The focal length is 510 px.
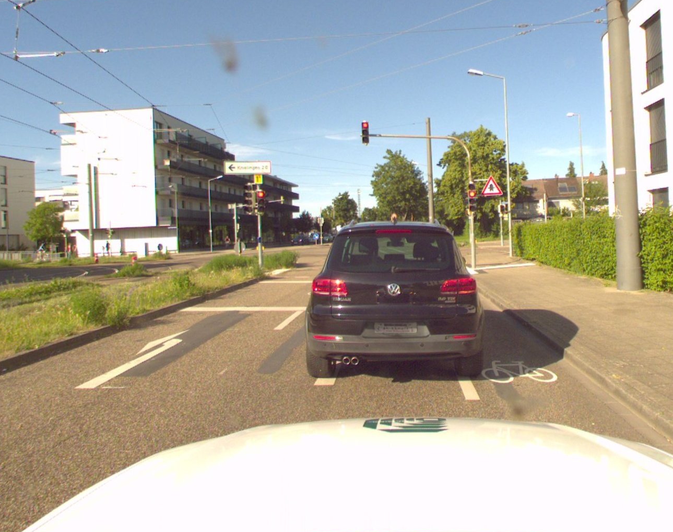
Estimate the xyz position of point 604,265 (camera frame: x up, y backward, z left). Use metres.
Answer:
(0.01, -12.17, -6.86)

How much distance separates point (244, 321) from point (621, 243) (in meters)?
7.76

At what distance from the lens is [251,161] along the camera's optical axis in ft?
65.2

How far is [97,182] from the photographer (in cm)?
6028

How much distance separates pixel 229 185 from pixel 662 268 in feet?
247

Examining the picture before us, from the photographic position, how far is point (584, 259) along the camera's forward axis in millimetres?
13471

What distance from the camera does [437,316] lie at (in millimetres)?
4743

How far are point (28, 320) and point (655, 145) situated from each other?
17.8 m

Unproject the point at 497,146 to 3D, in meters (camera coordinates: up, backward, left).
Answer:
(11.61, -47.33, -16.01)

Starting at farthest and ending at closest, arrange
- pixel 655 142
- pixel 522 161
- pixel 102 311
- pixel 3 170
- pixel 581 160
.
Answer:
pixel 3 170 → pixel 522 161 → pixel 581 160 → pixel 655 142 → pixel 102 311

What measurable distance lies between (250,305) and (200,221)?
57.7 metres

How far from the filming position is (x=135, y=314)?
31.6 ft

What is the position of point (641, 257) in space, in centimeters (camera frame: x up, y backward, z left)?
(17, -1002, -648)

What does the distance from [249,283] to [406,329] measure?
436 inches

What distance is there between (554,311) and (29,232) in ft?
268

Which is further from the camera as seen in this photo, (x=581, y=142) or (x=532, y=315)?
(x=581, y=142)

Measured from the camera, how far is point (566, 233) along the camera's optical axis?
48.2 ft

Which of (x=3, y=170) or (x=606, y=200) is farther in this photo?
(x=3, y=170)

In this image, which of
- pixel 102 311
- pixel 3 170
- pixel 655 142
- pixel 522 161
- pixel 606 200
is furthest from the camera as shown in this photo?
pixel 3 170

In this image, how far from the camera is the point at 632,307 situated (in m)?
8.02

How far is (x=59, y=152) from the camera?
60852 millimetres

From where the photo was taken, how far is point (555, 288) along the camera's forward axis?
36.5ft

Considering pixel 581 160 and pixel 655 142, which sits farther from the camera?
pixel 581 160
